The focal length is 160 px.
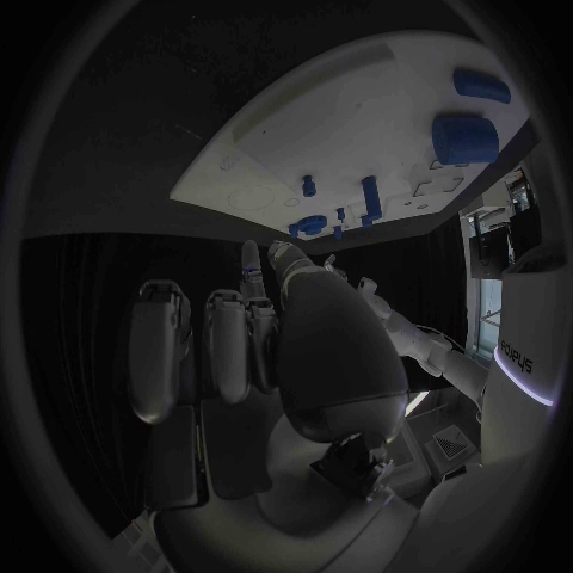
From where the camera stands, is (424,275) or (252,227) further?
(424,275)

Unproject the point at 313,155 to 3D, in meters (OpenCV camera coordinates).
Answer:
(0.025, -0.085, 0.114)

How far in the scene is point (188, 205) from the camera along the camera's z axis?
187mm

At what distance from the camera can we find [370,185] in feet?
0.477

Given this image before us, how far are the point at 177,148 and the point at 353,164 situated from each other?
6.23 inches

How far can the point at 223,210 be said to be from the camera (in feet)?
0.700

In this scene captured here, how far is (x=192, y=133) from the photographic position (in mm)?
91

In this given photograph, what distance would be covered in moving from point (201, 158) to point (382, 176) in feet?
0.603

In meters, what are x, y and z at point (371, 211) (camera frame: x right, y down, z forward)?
(0.095, -0.063, 0.149)

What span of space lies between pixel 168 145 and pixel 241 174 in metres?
0.075

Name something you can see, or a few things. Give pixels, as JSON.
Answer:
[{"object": "board", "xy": [359, 109]}, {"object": "large cylinder", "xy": [466, 137]}]

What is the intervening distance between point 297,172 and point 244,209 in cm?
11.4

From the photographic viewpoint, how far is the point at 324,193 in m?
0.182

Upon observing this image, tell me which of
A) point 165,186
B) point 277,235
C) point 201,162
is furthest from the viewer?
point 277,235

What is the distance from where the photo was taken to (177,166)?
0.117 metres

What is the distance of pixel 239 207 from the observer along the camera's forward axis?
0.700 feet

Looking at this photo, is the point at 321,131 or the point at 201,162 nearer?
the point at 321,131

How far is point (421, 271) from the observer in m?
1.044
